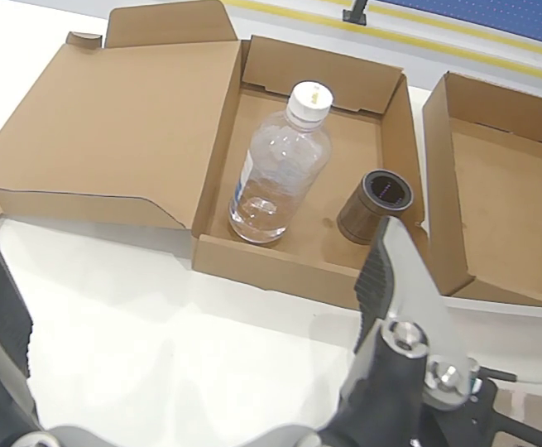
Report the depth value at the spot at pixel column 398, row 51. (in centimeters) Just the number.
221

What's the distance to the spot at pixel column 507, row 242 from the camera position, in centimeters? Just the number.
52

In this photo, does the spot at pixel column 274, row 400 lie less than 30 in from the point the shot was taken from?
Yes

